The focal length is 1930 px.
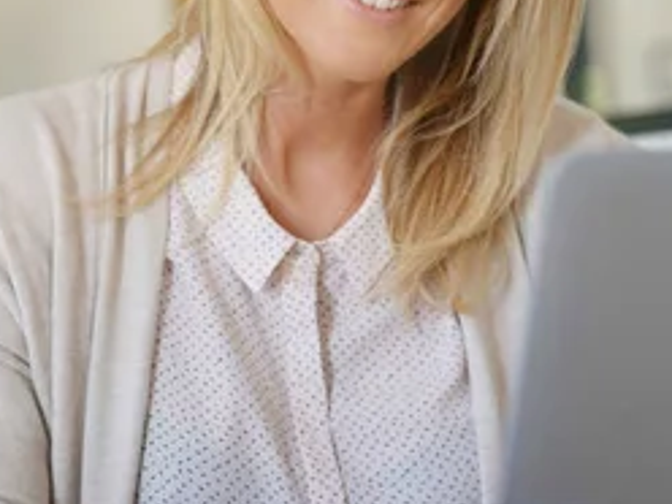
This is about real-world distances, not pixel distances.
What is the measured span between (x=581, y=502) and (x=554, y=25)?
2.42 feet

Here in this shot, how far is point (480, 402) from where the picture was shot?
1267 mm

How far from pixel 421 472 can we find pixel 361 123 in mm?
280

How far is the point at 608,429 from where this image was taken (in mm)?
708

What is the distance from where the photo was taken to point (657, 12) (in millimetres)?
3542

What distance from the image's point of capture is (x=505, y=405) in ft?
4.19

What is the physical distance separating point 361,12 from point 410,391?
261 mm

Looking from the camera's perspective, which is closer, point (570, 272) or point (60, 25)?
point (570, 272)

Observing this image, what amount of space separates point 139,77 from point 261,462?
0.96ft

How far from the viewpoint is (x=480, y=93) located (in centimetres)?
141

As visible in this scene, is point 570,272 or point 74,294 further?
point 74,294

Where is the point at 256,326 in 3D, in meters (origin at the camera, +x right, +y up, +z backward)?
(-0.05, -0.05, -1.30)

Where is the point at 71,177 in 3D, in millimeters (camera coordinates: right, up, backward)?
(-175, 49, -1276)

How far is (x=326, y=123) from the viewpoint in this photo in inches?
55.4

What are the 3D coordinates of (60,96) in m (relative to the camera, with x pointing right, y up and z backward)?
(-0.19, 0.11, -1.33)

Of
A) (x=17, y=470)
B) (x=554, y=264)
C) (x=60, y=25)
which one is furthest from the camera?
(x=60, y=25)

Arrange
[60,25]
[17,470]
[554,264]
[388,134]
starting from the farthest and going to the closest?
[60,25] → [388,134] → [17,470] → [554,264]

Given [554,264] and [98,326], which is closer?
[554,264]

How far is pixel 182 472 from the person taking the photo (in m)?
1.26

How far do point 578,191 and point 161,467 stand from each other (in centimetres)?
64

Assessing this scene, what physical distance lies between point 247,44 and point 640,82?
2.32 meters

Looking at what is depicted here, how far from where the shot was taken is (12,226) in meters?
1.23

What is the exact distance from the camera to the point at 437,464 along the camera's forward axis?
129cm
